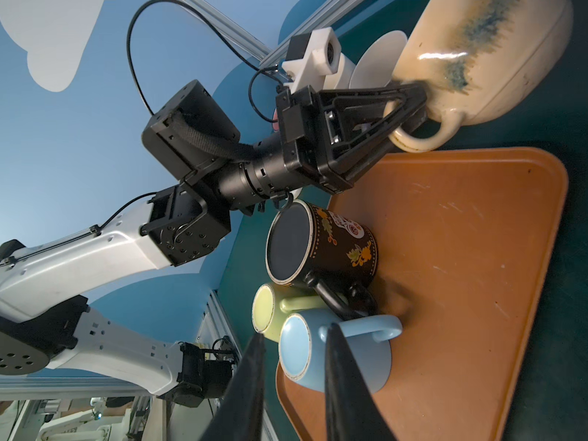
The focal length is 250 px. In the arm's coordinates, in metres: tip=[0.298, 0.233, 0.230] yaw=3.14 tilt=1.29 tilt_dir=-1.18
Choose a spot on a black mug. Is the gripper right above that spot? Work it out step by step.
Black mug: at (320, 248)
Going straight down, the gripper lands at: (502, 375)
Error right in the image ≈ -0.090 m
Error up in the image ≈ 0.113 m
Image right, in the arm's axes = (cos(yaw), sin(yaw)) = (cos(3.14), sin(3.14)) = (-1.000, 0.002)
Image up, in the arm's axes = (-sin(yaw), cos(yaw)) = (-0.002, -1.000)
Move = error right · image right + error up · image up = -0.090 · (-1.000, 0.002) + 0.113 · (-0.002, -1.000) = (0.090, -0.113) m
Goal = tip + move = (0.298, 0.233) + (0.090, -0.113) = (0.388, 0.120) m
Length of the move = √(0.090² + (-0.113)²) = 0.144 m
Lined up (within 0.02 m)? 0.144 ≥ 0.02, so no
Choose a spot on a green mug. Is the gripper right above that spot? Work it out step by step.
Green mug: at (278, 300)
Going straight down, the gripper lands at: (502, 375)
Error right in the image ≈ -0.174 m
Error up in the image ≈ 0.080 m
Image right, in the arm's axes = (cos(yaw), sin(yaw)) = (cos(3.14), sin(3.14)) = (-1.000, 0.002)
Image up, in the arm's axes = (-sin(yaw), cos(yaw)) = (-0.002, -1.000)
Move = error right · image right + error up · image up = -0.174 · (-1.000, 0.002) + 0.080 · (-0.002, -1.000) = (0.174, -0.080) m
Goal = tip + move = (0.298, 0.233) + (0.174, -0.080) = (0.472, 0.153) m
Length of the move = √(0.174² + (-0.080)²) = 0.192 m
Lined up (within 0.02 m)? 0.192 ≥ 0.02, so no
